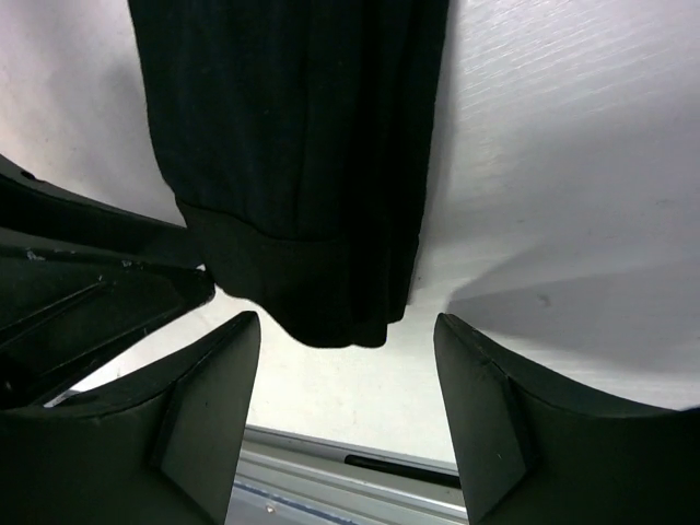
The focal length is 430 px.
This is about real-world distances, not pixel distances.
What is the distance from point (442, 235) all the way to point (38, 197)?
0.162 meters

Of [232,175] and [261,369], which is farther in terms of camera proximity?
[261,369]

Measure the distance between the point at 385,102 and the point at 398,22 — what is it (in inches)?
0.70

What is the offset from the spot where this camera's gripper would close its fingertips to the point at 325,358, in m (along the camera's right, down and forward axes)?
(-0.008, 0.029, 0.061)

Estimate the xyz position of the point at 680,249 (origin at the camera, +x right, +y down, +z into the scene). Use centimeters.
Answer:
(8.0, -0.3, 10.2)

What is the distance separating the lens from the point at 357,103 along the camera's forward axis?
10.6 centimetres

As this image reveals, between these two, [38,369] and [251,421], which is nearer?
[38,369]

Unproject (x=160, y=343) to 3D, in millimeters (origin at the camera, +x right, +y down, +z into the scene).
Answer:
(-136, 60, 311)

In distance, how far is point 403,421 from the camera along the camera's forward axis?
8.17 inches

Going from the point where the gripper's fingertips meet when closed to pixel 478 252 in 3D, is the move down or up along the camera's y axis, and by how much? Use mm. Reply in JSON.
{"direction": "up", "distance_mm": 21}

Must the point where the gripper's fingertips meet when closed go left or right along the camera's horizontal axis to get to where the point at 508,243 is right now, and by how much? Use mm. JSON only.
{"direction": "right", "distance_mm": 49}

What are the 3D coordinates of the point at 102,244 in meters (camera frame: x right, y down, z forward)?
(-0.108, -0.007, 0.188)

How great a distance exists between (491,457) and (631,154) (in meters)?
0.073

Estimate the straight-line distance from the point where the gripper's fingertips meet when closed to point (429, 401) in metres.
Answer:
0.069

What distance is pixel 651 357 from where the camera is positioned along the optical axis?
0.122 m

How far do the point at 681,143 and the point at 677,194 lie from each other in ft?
0.039

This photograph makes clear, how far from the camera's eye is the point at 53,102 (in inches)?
8.00

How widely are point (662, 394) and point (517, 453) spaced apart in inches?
3.26

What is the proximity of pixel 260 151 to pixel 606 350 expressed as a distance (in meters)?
0.116

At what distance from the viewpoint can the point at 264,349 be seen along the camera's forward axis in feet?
0.773

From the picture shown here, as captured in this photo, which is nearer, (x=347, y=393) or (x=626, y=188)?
(x=626, y=188)

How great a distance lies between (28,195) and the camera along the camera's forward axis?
0.568 feet

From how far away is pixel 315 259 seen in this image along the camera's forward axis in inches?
5.07

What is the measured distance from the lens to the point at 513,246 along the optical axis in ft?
0.407

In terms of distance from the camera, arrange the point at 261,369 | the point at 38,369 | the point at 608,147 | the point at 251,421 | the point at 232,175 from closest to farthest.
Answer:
the point at 608,147
the point at 232,175
the point at 38,369
the point at 261,369
the point at 251,421

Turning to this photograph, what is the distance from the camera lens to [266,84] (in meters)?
0.107

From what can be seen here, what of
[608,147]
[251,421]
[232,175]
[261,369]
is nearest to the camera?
[608,147]
